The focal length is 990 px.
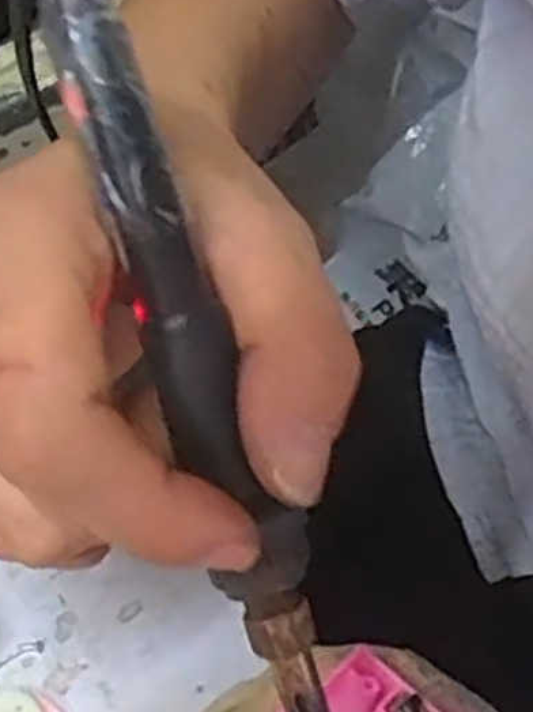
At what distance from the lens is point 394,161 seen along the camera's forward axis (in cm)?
71.6

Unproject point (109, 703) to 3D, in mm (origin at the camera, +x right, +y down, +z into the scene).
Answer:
(-42, 93, 262)

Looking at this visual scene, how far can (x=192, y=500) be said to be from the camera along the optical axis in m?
0.16

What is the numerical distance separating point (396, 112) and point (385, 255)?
0.10m

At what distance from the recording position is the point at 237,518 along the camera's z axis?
0.550ft

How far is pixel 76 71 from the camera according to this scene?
172mm

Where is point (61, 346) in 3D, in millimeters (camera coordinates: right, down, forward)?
(-33, -1, 158)

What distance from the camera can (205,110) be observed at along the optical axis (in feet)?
0.79

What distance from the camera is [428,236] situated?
28.98 inches

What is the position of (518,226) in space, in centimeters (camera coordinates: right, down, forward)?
(6.1, -3.1, 24.6)

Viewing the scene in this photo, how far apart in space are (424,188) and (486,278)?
1.550 feet

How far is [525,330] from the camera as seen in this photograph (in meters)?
0.25

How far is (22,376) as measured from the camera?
0.508ft

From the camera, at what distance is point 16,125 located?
1.403ft
